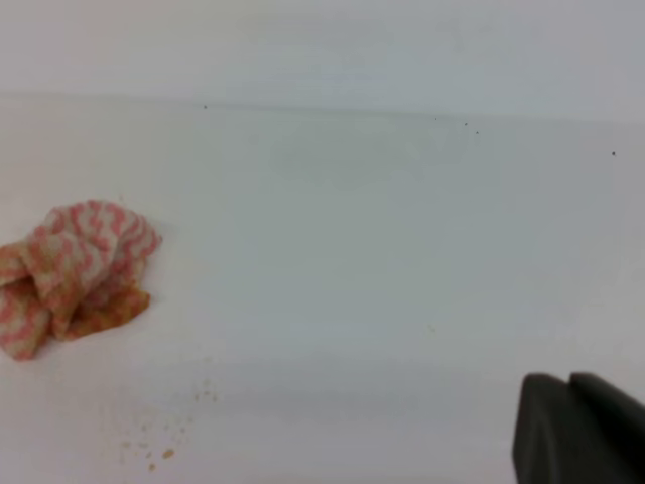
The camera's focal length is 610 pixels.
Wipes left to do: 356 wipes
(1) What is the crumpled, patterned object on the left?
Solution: A crumpled cloth
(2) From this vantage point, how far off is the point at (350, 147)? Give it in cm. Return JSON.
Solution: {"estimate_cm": 54.4}
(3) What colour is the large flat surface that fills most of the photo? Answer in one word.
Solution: White
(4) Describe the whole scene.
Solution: A pale, mostly bare surface has a crumpled pink, white and orange-brown cloth at its left side. Small brownish crumbs or specks are scattered near the bottom left, and a few tiny dark specks appear near the top. Part of a dark gripper shows in the bottom right corner.
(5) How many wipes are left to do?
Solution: There are 356 wipes left to do.
